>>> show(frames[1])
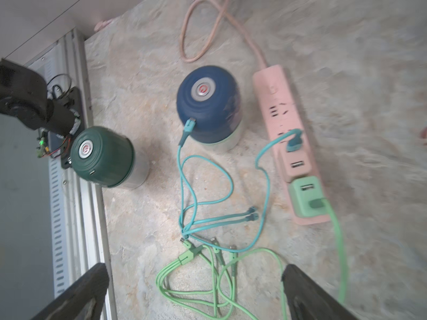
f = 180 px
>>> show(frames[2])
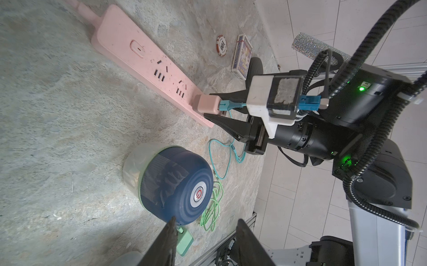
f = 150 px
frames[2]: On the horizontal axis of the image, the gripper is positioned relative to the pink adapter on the right.
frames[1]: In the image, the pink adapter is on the right.
